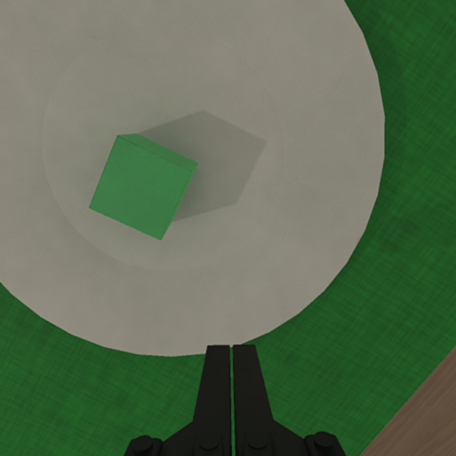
up or down in the cam view to aim at the plate seen at (210, 104) Answer: up
Where does the cube seen at (142, 184) lie vertically with respect to the gripper's line of approach, according to the wrist camera? Answer: up: 2.4 in
What is the projected distance from the fingertips to the plate seen at (210, 104) along the approach direction? Answer: approximately 3.0 in
how far do the fingers have to go forward to get to the cube seen at (142, 184) Answer: approximately 1.7 in
How far vertically does the spot at (99, 32) sit from the gripper's forward line, in the gripper's own frame? Answer: up: 5.0 in
Distance the end effector must still advance to draw even with the spot at (99, 32)? Answer: approximately 2.9 in
